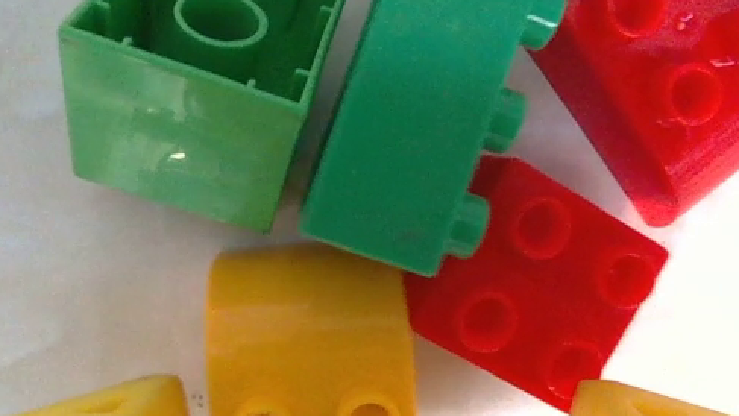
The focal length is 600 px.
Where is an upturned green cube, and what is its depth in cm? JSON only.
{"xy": [202, 75], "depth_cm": 7.3}
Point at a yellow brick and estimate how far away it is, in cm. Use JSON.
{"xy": [313, 383], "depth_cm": 8.9}
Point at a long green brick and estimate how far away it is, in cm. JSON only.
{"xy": [451, 37], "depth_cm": 7.6}
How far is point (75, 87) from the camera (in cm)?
7.7
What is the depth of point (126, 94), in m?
0.076
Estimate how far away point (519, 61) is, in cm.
11.0
